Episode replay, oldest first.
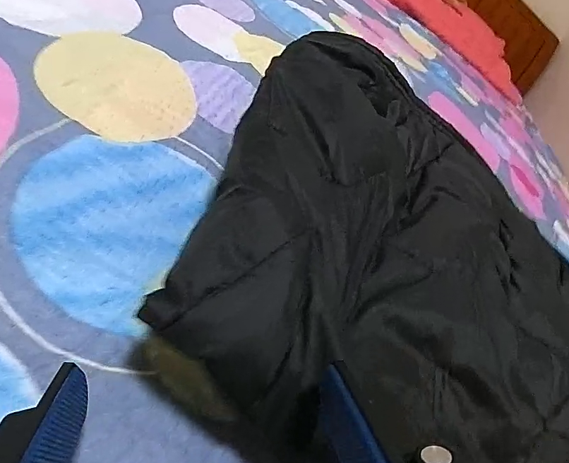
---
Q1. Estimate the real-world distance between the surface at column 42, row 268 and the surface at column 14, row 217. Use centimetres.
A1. 2.5 centimetres

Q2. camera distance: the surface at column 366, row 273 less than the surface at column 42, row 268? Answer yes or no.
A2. no

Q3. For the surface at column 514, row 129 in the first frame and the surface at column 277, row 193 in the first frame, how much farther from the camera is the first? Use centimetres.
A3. 83.8 centimetres

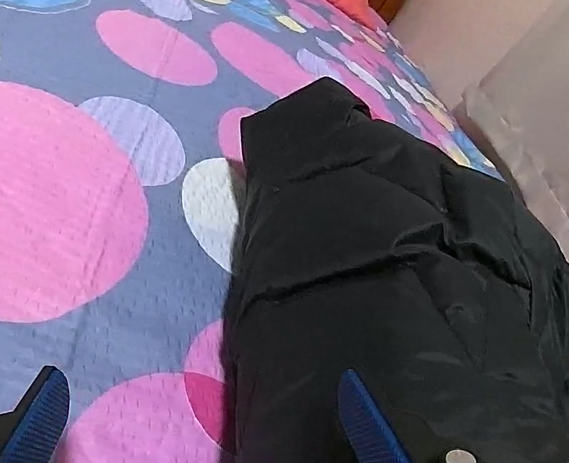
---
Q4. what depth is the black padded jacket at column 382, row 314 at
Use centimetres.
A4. 15.2 centimetres

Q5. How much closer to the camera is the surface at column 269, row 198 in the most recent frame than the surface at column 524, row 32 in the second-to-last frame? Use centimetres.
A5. 135.6 centimetres

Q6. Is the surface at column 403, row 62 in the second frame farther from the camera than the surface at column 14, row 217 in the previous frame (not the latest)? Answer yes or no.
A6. yes

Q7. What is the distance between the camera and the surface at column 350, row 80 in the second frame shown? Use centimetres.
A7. 66.4 centimetres

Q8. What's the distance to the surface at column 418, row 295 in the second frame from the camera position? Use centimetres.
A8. 15.6 centimetres

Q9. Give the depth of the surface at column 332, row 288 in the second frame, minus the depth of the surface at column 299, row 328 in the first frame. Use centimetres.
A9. 4.2 centimetres

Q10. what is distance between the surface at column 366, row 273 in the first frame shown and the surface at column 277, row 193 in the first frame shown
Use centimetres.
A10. 4.8 centimetres

